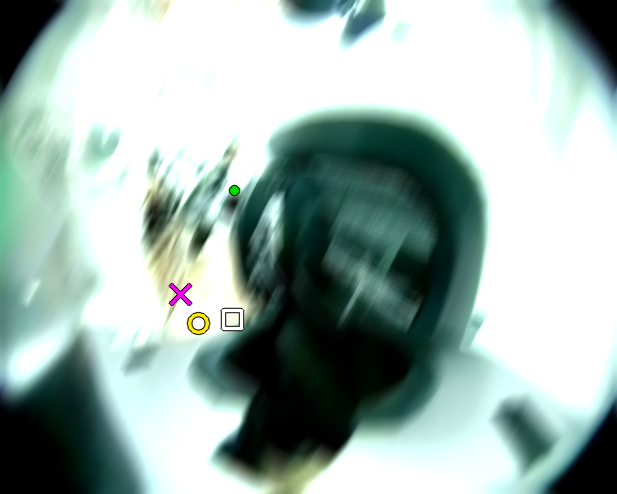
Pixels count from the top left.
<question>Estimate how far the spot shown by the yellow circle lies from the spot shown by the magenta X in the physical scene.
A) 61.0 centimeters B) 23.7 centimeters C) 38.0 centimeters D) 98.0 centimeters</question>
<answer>C</answer>
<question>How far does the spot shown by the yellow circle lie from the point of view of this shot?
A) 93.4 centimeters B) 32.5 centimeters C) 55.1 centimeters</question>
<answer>A</answer>
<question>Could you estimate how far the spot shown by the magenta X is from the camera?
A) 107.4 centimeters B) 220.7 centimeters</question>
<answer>A</answer>
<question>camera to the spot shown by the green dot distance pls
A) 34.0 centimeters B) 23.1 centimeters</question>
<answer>B</answer>
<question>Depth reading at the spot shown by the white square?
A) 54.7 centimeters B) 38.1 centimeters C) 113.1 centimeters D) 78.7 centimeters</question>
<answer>C</answer>
